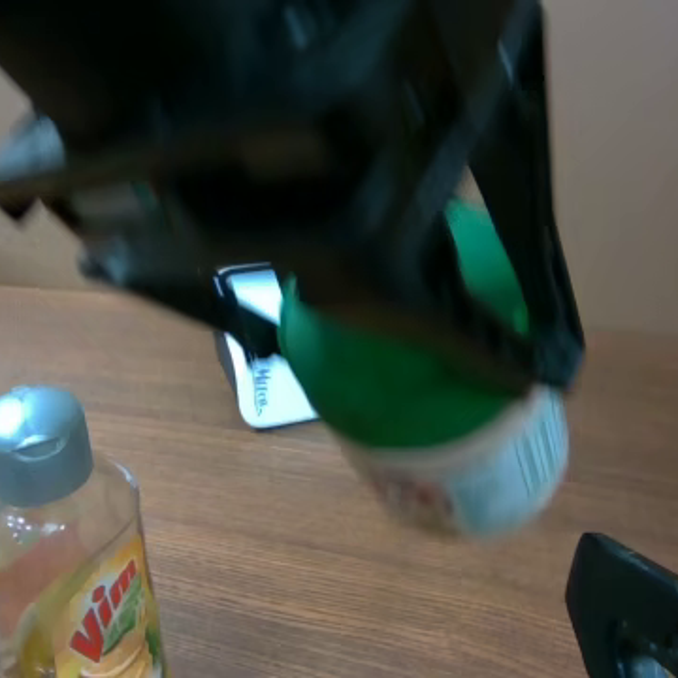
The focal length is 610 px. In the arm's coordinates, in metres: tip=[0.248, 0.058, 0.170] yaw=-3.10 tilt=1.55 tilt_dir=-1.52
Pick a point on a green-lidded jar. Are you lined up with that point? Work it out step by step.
Green-lidded jar: at (454, 445)
Going straight down, the gripper lands at: (273, 561)
Offset right in the picture ≈ 0.042 m
Offset up in the picture ≈ 0.049 m
Picture right, in the arm's axes = (cos(yaw), sin(yaw)) = (cos(-3.10), sin(-3.10)) = (-0.999, -0.042)
Picture up, in the arm's axes = (-sin(yaw), cos(yaw)) = (0.042, -0.999)
Move = offset right × picture right + offset up × picture up = 0.042 × (-0.999, -0.042) + 0.049 × (0.042, -0.999) = (-0.040, -0.051) m
Goal = tip + move = (0.248, 0.058) + (-0.040, -0.051) = (0.208, 0.007) m
Length of the move = √((-0.040)² + (-0.051)²) = 0.065 m
Lined up (within 0.02 m)? 0.065 ≥ 0.02, so no
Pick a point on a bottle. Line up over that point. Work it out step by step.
Bottle: at (68, 611)
Going straight down, the gripper lands at: (273, 561)
Offset right in the picture ≈ -0.067 m
Offset up in the picture ≈ 0.064 m, after correcting for the viewing angle (in raw pixels, the point is below the landing spot)
Picture right, in the arm's axes = (cos(yaw), sin(yaw)) = (cos(-3.10), sin(-3.10)) = (-0.999, -0.042)
Picture up, in the arm's axes = (-sin(yaw), cos(yaw)) = (0.042, -0.999)
Move = offset right × picture right + offset up × picture up = -0.067 × (-0.999, -0.042) + 0.064 × (0.042, -0.999) = (0.070, -0.061) m
Goal = tip + move = (0.248, 0.058) + (0.070, -0.061) = (0.318, -0.003) m
Length of the move = √(0.070² + (-0.061)²) = 0.093 m
Lined up to begin with (within 0.02 m)? 0.093 ≥ 0.02, so no
